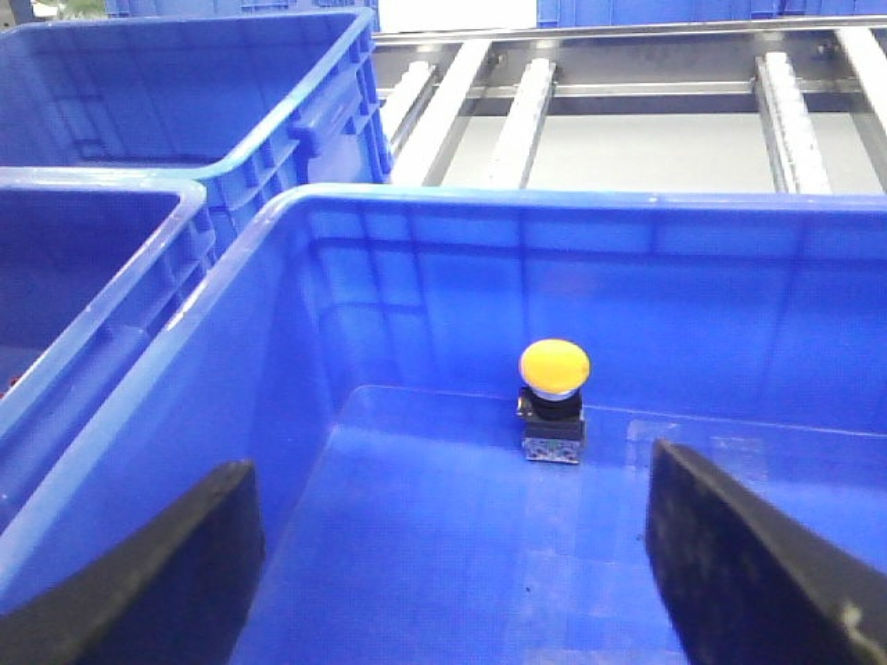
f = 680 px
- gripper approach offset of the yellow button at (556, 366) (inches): 9.1
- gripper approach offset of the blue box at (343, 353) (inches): 12.0
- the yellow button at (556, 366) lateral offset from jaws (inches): 2.4 to the right
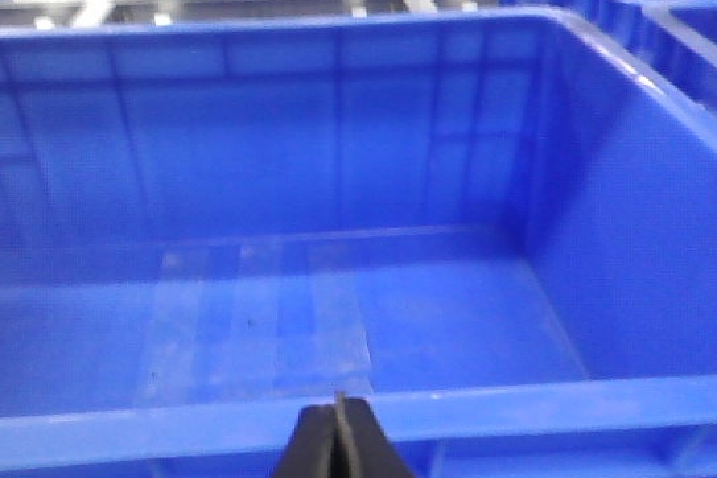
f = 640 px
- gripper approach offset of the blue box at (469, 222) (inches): 13.6
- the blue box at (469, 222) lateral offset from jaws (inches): 4.0 to the right
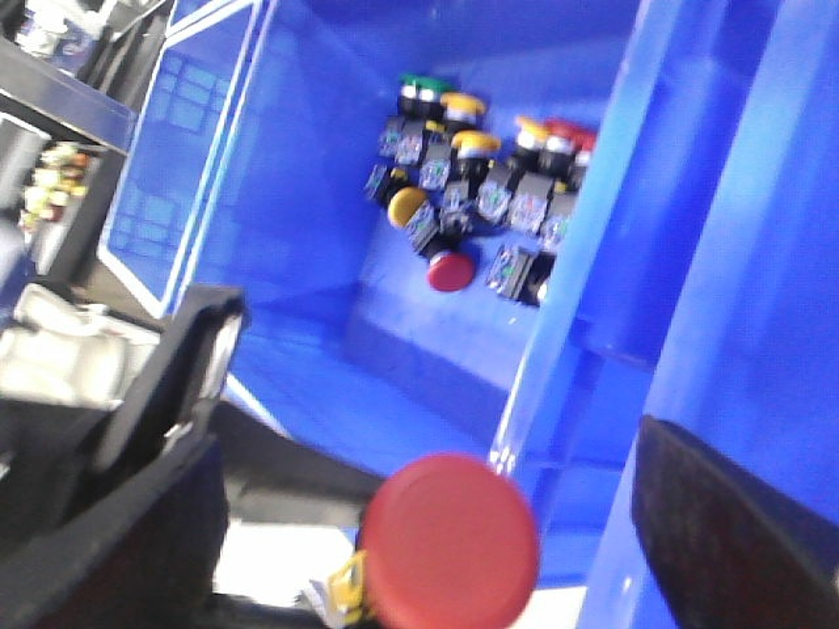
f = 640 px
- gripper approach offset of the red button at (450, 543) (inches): 0.2
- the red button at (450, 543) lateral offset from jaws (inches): 0.2 to the right
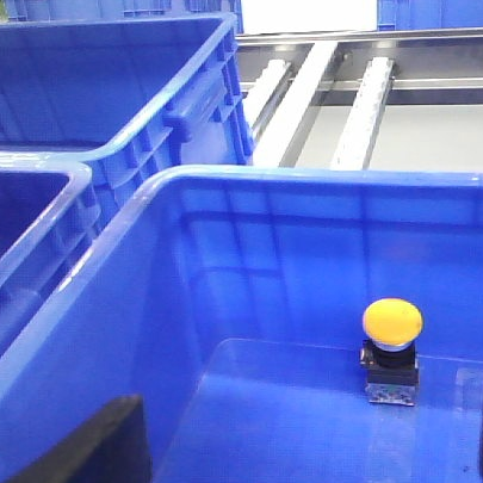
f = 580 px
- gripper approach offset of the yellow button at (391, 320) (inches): 9.1
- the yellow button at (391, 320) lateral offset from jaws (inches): 2.1 to the right
